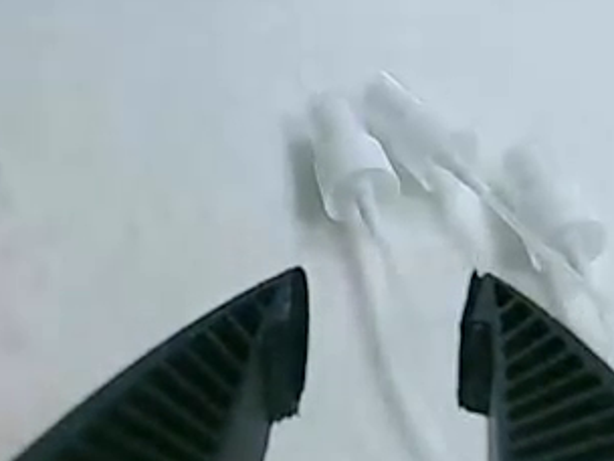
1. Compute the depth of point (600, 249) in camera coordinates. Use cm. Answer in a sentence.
Point (600, 249) appears at a camera distance of 26.4 centimetres.
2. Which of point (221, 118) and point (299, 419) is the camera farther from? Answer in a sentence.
Ranking point (221, 118) and point (299, 419) by depth, the farther comes out as point (221, 118).
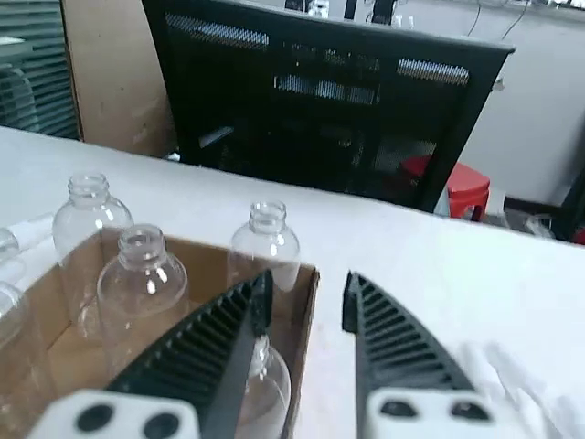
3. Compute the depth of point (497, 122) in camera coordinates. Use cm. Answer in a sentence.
Point (497, 122) appears at a camera distance of 180.7 centimetres.
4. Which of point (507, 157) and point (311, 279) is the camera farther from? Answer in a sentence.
Ranking point (507, 157) and point (311, 279) by depth, the farther comes out as point (507, 157).
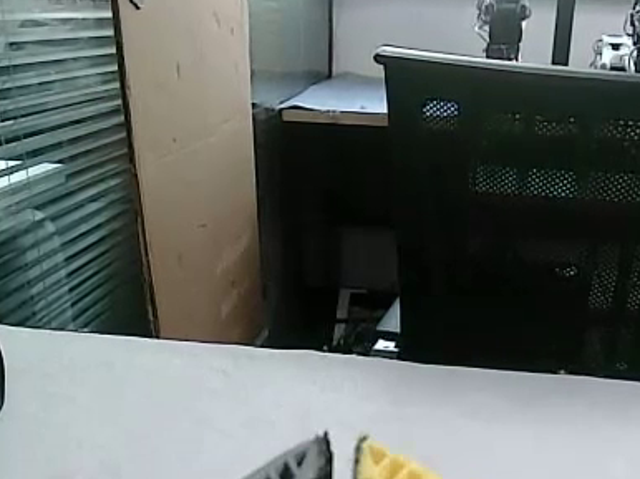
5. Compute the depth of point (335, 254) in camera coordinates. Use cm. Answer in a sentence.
Point (335, 254) appears at a camera distance of 167.6 centimetres.
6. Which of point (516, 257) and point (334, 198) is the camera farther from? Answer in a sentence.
Ranking point (516, 257) and point (334, 198) by depth, the farther comes out as point (334, 198).
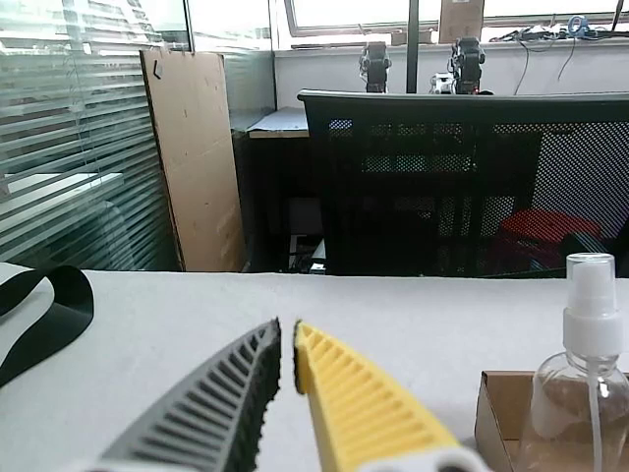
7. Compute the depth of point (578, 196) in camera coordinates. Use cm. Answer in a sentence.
Point (578, 196) appears at a camera distance of 62.3 centimetres.
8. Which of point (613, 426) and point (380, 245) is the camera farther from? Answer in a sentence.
Ranking point (613, 426) and point (380, 245) by depth, the farther comes out as point (380, 245).
